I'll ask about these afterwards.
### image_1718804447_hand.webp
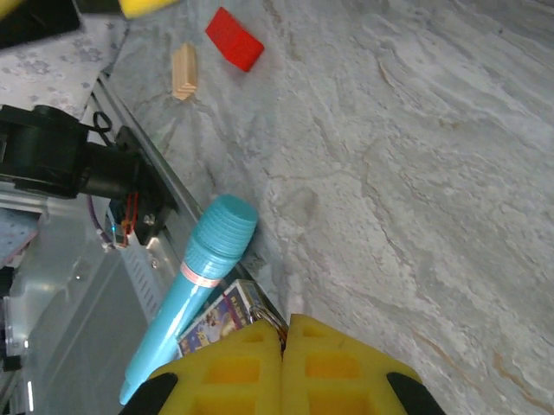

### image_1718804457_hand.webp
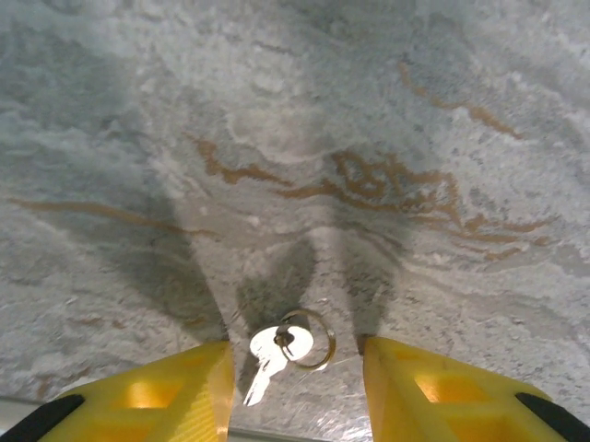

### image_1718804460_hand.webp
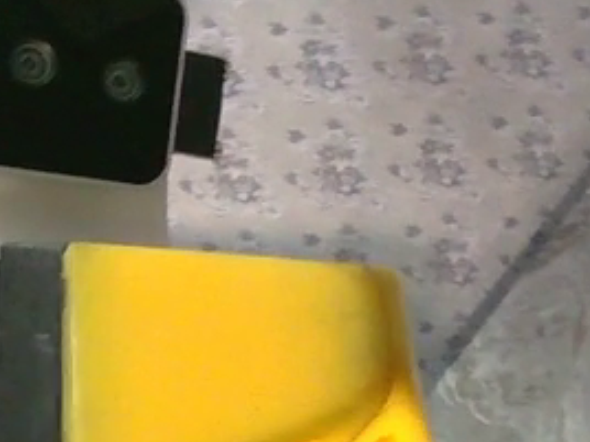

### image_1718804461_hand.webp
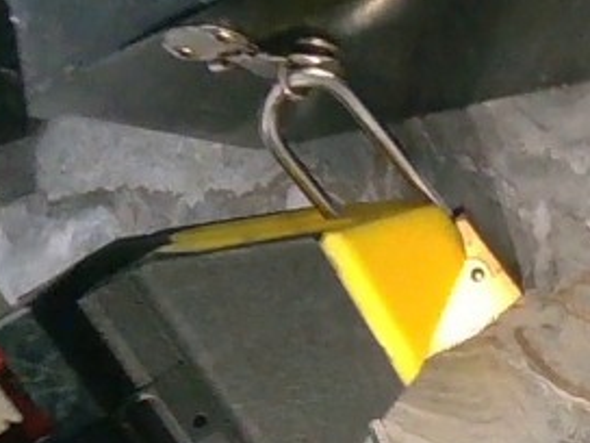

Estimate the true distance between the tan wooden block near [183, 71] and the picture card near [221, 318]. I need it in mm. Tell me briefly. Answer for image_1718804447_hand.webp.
~279 mm
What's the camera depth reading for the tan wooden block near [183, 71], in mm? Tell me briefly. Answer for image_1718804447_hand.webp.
Depth: 385 mm.
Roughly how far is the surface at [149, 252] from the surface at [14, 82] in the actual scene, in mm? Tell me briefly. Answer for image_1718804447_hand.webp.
It comes to 430 mm.
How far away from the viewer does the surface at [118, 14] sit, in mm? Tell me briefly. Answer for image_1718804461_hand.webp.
It's 200 mm away.
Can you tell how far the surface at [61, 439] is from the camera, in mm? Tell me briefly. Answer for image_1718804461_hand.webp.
I'd estimate 156 mm.
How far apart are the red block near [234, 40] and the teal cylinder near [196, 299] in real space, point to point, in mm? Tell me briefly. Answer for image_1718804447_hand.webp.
229 mm
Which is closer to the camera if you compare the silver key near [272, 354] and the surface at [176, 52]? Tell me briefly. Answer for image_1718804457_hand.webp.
the surface at [176, 52]
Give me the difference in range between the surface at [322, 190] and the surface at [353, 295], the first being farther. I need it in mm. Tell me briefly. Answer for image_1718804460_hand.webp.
Looks like 624 mm.
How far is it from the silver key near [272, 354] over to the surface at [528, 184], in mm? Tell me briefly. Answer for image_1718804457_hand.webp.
They're about 71 mm apart.
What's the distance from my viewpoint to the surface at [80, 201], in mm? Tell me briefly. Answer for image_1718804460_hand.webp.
I'd say 171 mm.
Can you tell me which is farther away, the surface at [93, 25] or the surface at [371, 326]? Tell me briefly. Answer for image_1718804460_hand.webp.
The surface at [93, 25] sits farther back.
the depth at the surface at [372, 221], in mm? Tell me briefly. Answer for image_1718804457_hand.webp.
Its depth is about 77 mm.
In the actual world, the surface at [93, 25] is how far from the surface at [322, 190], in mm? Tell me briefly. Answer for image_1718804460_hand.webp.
~552 mm
